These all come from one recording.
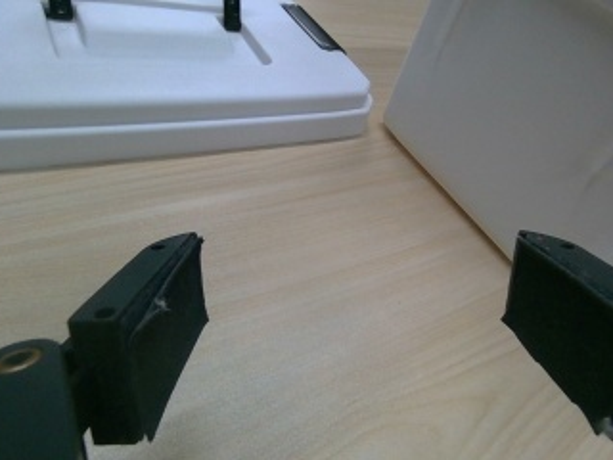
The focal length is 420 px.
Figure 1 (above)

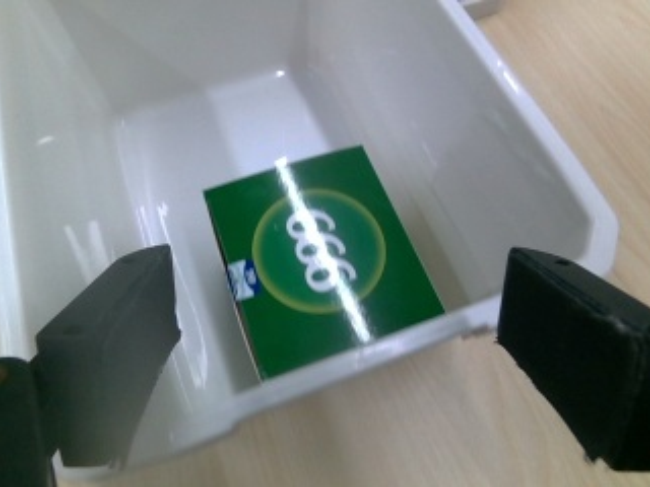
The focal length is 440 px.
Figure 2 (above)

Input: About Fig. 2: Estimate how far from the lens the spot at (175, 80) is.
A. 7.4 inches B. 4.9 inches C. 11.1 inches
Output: C.
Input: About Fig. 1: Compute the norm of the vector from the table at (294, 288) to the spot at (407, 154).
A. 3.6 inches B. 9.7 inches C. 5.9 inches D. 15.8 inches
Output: C.
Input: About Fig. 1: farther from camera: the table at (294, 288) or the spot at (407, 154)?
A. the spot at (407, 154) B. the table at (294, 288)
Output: A.
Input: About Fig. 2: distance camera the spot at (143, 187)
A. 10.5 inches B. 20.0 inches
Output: A.
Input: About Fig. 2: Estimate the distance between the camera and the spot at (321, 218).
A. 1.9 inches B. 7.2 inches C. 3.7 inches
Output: B.
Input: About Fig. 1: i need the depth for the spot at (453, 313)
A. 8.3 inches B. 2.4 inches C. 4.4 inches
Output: A.
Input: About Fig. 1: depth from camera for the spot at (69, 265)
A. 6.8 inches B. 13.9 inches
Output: A.
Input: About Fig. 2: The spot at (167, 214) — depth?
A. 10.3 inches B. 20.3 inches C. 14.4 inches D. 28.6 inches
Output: A.
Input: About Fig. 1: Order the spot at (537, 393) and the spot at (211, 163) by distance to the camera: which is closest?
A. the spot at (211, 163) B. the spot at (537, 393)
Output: B.
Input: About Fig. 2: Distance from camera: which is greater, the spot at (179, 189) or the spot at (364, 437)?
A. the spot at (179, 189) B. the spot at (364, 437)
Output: A.
